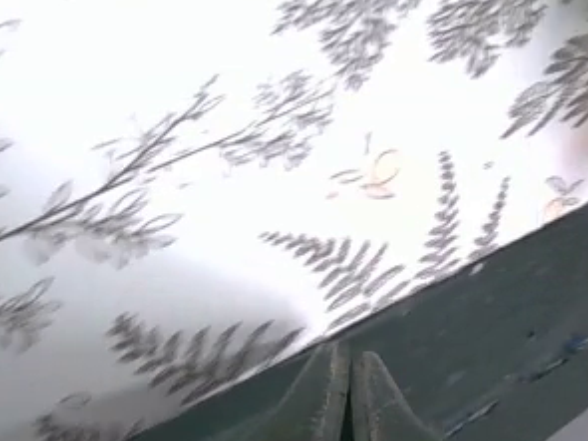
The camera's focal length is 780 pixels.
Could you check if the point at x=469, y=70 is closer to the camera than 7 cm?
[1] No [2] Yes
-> 1
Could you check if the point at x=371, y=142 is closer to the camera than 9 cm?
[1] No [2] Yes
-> 1
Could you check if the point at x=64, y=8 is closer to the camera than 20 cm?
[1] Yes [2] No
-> 1
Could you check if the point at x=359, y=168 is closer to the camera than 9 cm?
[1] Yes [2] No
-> 2
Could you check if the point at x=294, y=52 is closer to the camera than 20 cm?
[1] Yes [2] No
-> 1
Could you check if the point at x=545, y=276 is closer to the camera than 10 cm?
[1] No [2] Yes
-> 1
